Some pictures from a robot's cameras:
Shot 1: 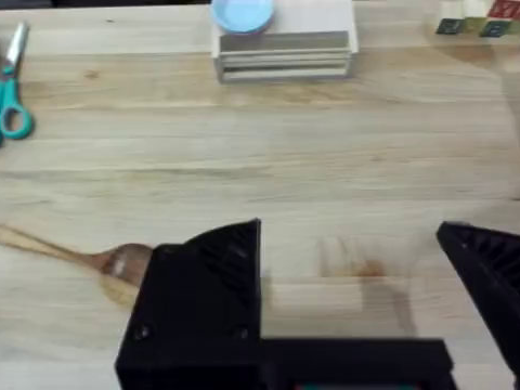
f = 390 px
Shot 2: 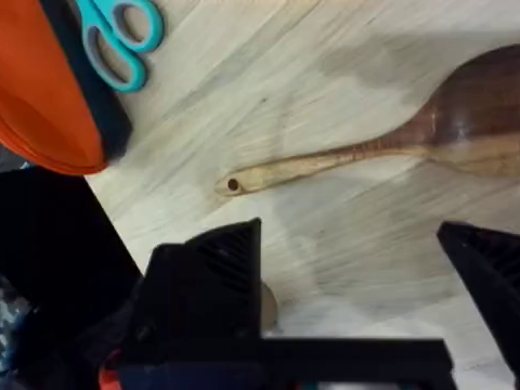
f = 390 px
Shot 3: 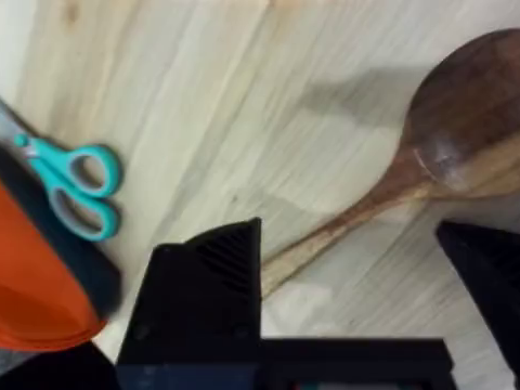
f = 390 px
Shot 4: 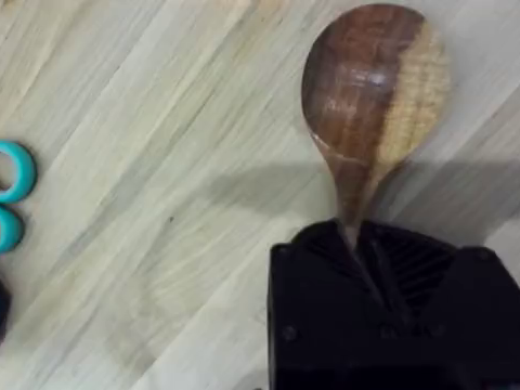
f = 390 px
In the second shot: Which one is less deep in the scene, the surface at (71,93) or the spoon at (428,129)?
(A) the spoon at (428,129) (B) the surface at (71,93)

A

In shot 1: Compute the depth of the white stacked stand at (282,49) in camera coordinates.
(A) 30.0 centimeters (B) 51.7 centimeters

B

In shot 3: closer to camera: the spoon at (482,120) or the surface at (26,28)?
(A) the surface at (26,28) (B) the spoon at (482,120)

B

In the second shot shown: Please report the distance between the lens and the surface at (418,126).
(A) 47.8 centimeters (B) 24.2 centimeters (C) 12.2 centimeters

B

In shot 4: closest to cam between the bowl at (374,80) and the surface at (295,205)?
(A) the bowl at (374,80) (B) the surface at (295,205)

A

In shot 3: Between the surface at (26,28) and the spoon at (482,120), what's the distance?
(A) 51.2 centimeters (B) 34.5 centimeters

B

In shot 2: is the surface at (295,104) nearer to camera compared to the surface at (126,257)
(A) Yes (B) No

A

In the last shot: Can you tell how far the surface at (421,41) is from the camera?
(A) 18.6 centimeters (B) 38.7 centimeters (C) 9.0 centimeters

A

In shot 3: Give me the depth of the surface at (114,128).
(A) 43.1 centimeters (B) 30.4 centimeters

B

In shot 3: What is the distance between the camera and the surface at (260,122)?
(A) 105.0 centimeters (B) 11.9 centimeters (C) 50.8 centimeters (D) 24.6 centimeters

D

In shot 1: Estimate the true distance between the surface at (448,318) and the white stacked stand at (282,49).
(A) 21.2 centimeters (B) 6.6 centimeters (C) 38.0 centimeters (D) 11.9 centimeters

C

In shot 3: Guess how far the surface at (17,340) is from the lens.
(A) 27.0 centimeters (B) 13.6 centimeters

A

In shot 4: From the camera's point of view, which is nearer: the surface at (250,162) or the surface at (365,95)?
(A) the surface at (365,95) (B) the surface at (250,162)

A

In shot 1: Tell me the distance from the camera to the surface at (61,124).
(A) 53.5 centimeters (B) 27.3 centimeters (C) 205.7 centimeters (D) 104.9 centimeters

A

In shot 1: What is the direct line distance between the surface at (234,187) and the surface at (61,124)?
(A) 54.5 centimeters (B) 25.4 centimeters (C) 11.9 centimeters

B

